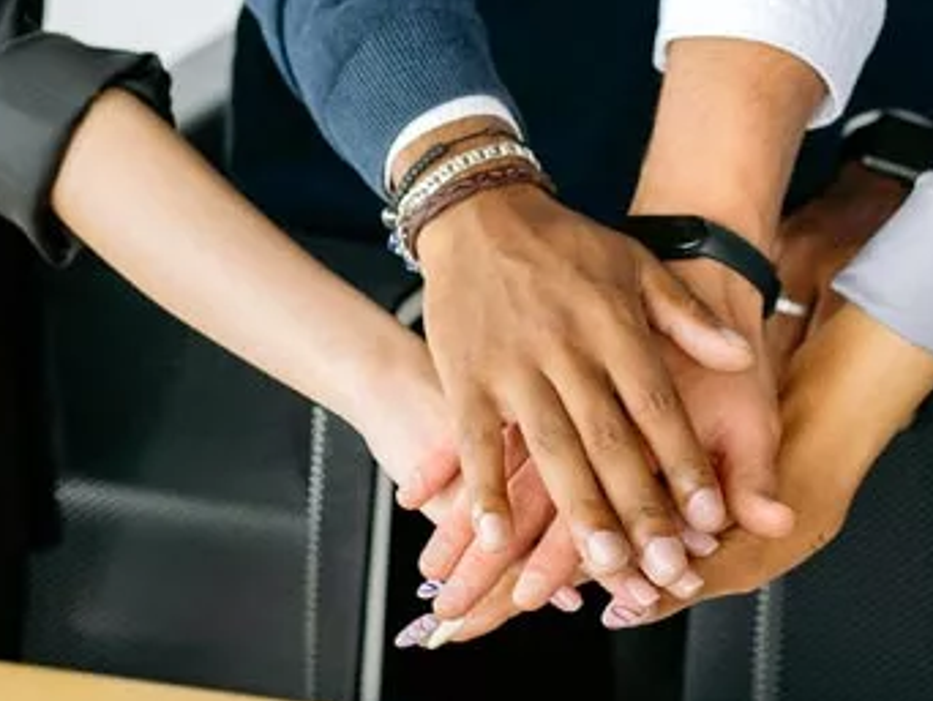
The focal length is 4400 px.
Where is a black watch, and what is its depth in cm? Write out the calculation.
Position in the image: (707, 249)
Edge pixels: (631, 216), (778, 282)
Apparent span = sqrt((778 - 631)**2 + (282 - 216)**2) = 161 px
Actual span ~ 7.9 cm
Distance = focal length * actual span / apparent span = 4400 * 7.9 / 161 = 215.9 cm
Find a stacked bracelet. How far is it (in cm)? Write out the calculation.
Position in the image: (456, 186)
Edge pixels: (388, 227), (530, 148)
Apparent span = sqrt((530 - 388)**2 + (227 - 148)**2) = 162 px
Actual span ~ 8.0 cm
Distance = focal length * actual span / apparent span = 4400 * 8.0 / 162 = 217.3 cm
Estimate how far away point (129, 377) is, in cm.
249.2
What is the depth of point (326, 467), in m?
2.305
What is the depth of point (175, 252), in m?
2.254
